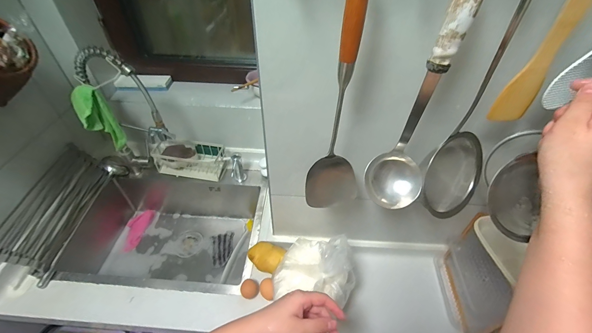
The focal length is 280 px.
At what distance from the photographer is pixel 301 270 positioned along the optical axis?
2.034 ft

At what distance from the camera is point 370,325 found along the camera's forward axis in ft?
2.189

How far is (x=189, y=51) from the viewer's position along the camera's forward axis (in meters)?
1.337

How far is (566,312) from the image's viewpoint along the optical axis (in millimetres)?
258

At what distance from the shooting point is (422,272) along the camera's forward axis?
72.7cm

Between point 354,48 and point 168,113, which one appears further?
point 168,113

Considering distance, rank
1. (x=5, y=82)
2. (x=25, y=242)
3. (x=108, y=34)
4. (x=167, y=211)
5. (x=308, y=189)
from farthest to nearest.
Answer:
(x=167, y=211) → (x=108, y=34) → (x=25, y=242) → (x=5, y=82) → (x=308, y=189)

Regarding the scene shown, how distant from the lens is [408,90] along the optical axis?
0.441 metres

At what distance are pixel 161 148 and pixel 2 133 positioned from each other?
1.275 ft

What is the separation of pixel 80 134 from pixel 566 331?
3.874 feet

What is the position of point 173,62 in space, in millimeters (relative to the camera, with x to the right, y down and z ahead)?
(-436, -370, 984)

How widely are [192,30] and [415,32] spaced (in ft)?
4.302

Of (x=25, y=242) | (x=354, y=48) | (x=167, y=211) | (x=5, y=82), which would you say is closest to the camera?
(x=354, y=48)

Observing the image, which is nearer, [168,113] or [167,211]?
[168,113]

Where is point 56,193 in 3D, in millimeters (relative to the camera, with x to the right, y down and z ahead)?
(-668, 76, 771)

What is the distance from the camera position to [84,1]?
2.519 ft

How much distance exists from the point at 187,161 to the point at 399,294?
75.9cm

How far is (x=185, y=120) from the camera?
0.915m

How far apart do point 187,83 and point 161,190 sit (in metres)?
0.410

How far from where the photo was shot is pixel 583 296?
0.257 meters

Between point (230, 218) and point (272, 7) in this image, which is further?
point (230, 218)

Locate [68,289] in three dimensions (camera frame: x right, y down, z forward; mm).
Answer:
(-556, 302, 678)

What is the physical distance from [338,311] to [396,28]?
1.372ft
